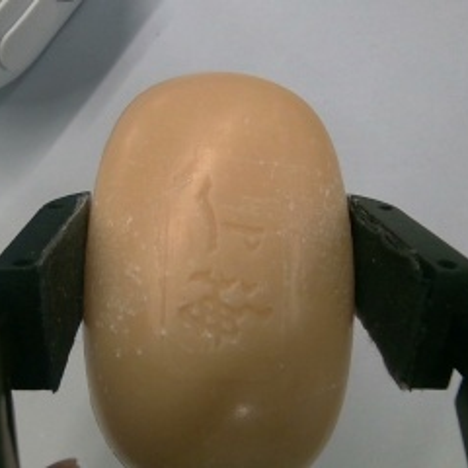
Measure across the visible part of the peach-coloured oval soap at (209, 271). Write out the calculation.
Actual span ≈ 5.8 cm
Endpoints: (86, 271), (351, 271)
Apparent span = 351 - 86 = 265 px
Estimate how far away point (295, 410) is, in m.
0.080
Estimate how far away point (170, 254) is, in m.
0.082
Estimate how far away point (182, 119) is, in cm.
9.3
